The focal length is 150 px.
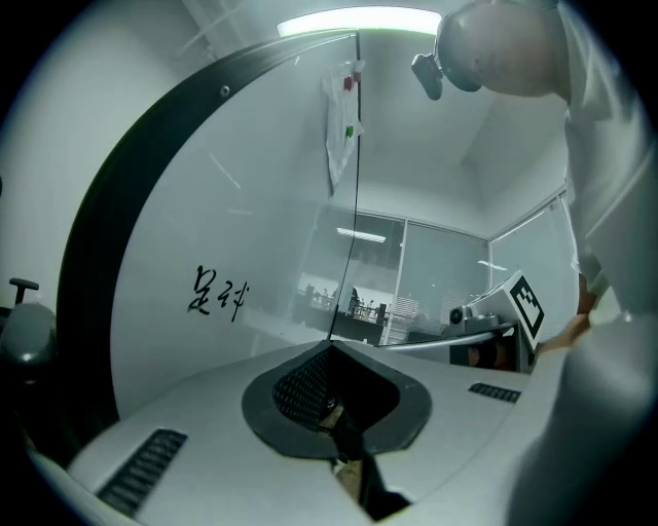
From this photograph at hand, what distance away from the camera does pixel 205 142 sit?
1.86 inches

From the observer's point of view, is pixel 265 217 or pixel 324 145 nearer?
pixel 265 217

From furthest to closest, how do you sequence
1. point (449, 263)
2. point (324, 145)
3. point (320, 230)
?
1. point (449, 263)
2. point (320, 230)
3. point (324, 145)

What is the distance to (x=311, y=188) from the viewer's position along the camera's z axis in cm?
18.0

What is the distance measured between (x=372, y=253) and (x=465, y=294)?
1325mm

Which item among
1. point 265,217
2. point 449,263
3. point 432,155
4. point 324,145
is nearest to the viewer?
point 265,217

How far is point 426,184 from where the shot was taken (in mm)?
1971

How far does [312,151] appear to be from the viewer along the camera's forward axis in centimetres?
15.2

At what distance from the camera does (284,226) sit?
143 millimetres

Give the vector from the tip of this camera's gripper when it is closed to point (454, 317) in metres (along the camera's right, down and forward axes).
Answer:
(0.137, 0.008, 0.035)

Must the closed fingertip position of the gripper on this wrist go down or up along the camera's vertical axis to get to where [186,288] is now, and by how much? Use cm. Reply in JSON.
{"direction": "up", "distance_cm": 4.2}

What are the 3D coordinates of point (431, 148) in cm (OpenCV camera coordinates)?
(165.1, -188.0, 188.0)

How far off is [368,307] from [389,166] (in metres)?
2.164

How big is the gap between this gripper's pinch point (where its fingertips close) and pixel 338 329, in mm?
1812

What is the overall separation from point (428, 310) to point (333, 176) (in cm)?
194.2

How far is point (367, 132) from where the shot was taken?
1.986 meters

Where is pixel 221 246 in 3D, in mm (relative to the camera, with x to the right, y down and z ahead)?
(-60, -11, 77)

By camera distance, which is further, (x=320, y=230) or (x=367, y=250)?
(x=367, y=250)

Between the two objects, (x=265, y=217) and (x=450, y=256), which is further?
(x=450, y=256)

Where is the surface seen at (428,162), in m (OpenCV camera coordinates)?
(1.658, -1.705, 2.051)

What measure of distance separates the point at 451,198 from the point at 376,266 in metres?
1.605

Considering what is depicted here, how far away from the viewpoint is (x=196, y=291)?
0.214 ft

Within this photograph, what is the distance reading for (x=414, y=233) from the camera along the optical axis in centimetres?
184.8

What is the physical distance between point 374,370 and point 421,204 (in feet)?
7.934

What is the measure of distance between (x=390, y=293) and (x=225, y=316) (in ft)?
6.128

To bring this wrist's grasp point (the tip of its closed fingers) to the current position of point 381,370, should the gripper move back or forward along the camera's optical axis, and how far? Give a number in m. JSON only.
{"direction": "back", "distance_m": 0.046}

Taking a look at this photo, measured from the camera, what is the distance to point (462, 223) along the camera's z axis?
1.758 m
